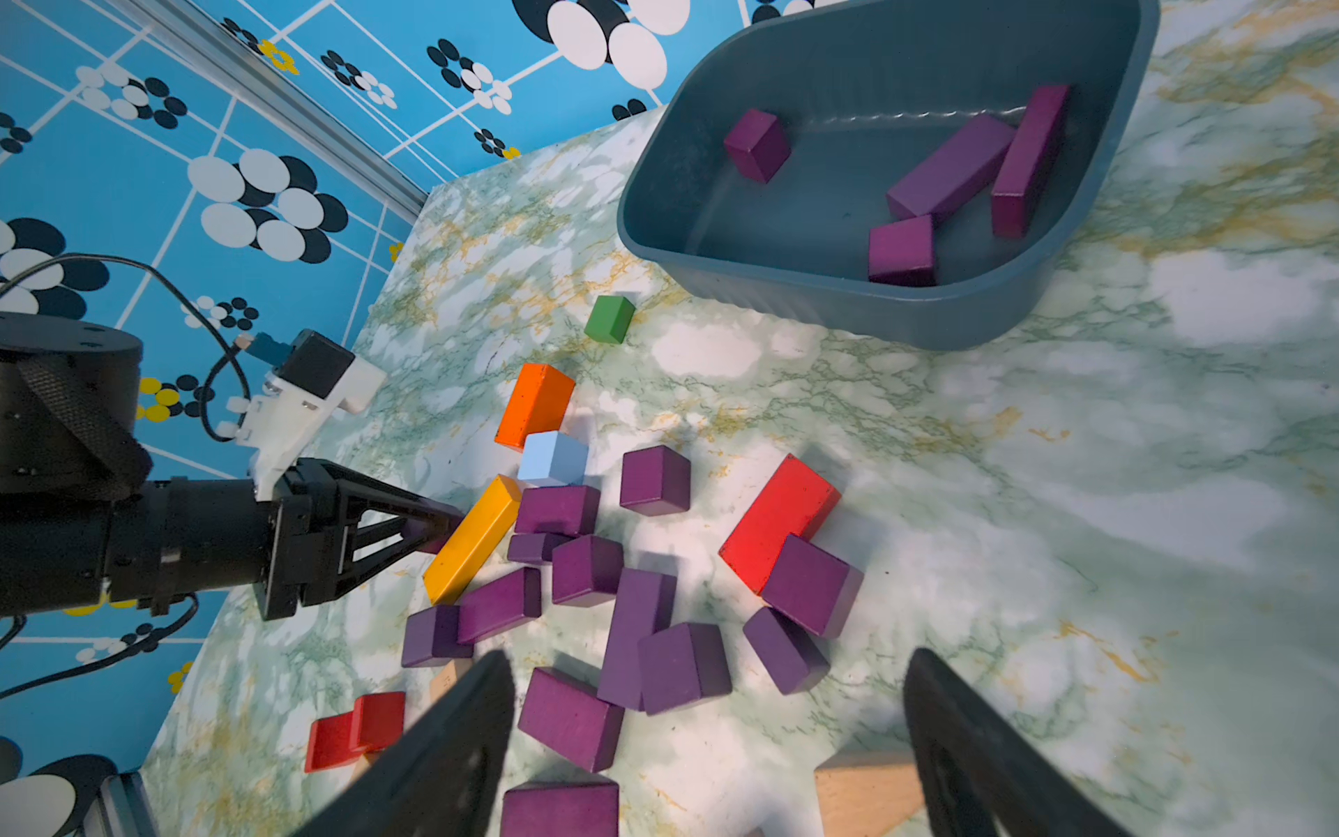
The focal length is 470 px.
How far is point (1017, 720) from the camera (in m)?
0.170
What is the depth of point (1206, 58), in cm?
22.0
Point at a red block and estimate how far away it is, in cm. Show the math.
Pixel: (797, 498)
Opposite edges: (740, 577), (816, 473)
Size in the image = √((816 - 740)² + (577 - 473)²) = 129 px
True size ≈ 5.8 cm
Depth = focal length · true size / size in the image = 470 · 5.8 / 129 = 21.1 cm
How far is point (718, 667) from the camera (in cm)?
21.6
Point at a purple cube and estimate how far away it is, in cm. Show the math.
Pixel: (755, 144)
Opposite edges: (735, 126), (782, 163)
Size in the image = √((782 - 735)² + (163 - 126)²) = 60 px
True size ≈ 3.9 cm
Depth = focal length · true size / size in the image = 470 · 3.9 / 60 = 30.6 cm
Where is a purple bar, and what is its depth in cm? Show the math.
Pixel: (955, 172)
Opposite edges: (935, 150), (974, 195)
Size in the image = √((974 - 935)² + (195 - 150)²) = 60 px
True size ≈ 3.1 cm
Depth = focal length · true size / size in the image = 470 · 3.1 / 60 = 24.3 cm
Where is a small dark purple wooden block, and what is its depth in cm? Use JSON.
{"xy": [644, 605], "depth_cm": 24.2}
